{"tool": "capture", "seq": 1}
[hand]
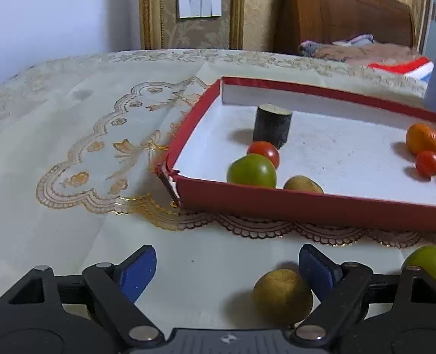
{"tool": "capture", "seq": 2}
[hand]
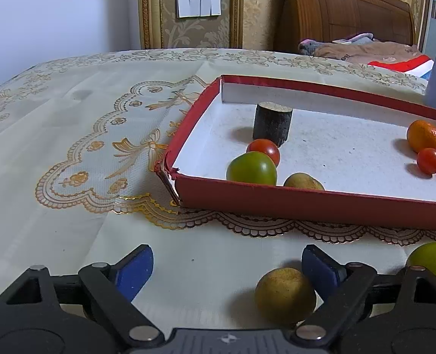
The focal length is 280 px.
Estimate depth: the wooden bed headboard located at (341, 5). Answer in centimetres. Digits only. 118.4
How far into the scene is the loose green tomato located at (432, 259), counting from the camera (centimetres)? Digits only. 12.1
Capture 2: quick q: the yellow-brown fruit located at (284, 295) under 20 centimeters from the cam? yes
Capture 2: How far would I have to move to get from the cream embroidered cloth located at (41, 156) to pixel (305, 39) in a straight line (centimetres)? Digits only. 112.0
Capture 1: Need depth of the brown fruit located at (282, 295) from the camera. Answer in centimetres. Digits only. 11.5
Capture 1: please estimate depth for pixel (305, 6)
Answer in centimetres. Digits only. 102.7
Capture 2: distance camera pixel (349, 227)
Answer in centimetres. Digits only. 17.8
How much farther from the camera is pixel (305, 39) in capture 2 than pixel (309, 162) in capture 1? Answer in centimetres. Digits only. 81.3
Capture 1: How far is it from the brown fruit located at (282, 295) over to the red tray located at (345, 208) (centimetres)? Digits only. 7.9
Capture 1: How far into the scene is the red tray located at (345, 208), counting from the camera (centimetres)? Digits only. 16.5
